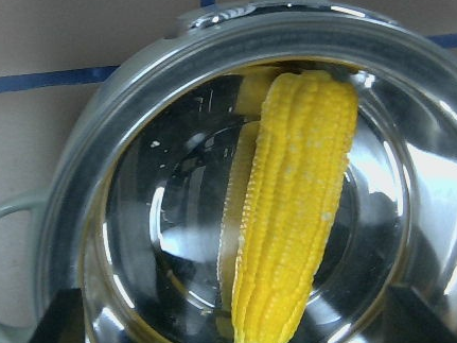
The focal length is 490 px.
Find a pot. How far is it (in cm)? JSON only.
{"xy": [456, 225], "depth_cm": 26.6}
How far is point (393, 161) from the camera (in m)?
0.29
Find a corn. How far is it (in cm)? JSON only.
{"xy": [310, 109], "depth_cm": 24.5}
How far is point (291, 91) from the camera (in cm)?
24.6
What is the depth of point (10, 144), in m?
0.33
